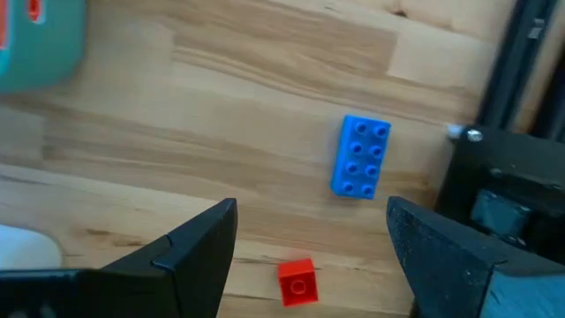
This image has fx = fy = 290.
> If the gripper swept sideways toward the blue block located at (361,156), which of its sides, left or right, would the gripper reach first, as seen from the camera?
Left
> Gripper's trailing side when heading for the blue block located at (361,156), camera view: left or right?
Left
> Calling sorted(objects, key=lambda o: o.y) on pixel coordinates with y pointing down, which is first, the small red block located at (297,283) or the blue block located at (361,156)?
The blue block
